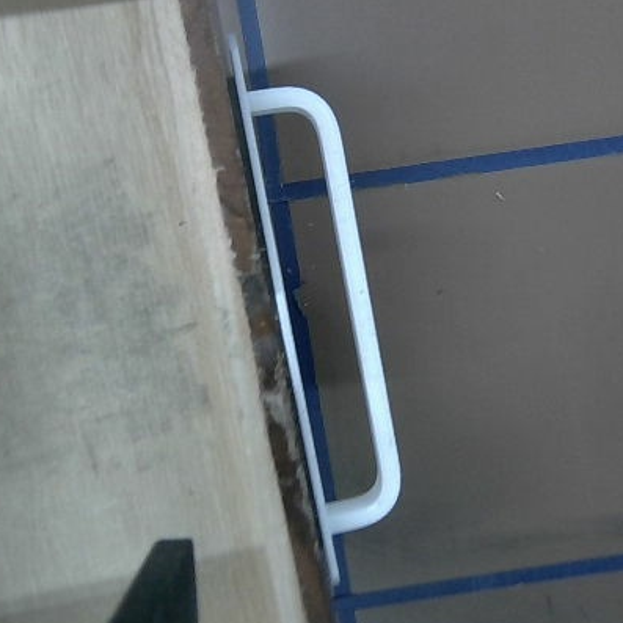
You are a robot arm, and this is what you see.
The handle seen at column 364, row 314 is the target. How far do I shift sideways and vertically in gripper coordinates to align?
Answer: Left by 1.0 cm, up by 3.5 cm.
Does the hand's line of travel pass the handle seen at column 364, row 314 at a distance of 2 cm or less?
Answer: No.
